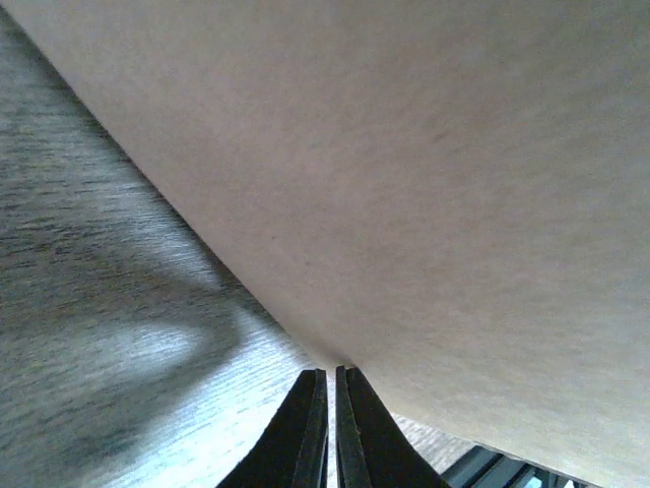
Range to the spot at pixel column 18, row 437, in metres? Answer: ~0.080 metres.
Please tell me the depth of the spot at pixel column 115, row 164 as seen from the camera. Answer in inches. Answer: ~3.2 inches.
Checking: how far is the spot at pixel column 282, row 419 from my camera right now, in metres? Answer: ~0.067 metres.
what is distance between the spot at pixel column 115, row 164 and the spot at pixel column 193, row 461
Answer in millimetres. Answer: ~78 millimetres.
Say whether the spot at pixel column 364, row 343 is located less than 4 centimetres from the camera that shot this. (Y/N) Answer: N.
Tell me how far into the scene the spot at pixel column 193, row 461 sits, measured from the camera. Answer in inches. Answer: ~4.1 inches.
